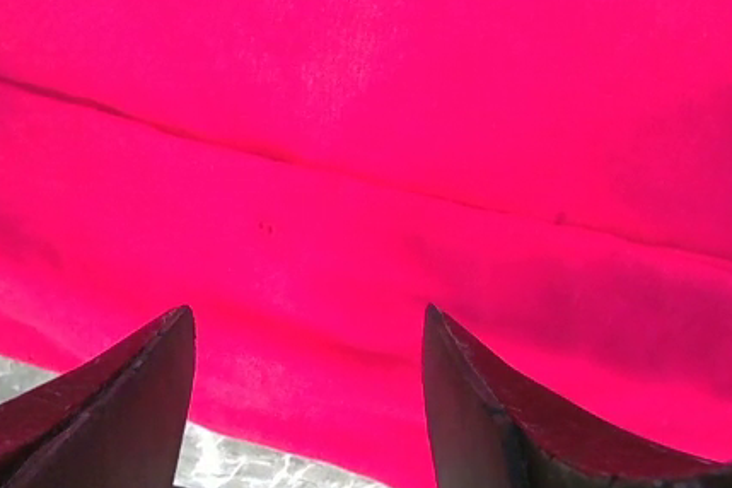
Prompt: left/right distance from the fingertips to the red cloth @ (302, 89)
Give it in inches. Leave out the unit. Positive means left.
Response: +0.1

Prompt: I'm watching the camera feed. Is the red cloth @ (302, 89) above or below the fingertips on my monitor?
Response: above

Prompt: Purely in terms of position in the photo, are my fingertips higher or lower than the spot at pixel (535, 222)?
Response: lower

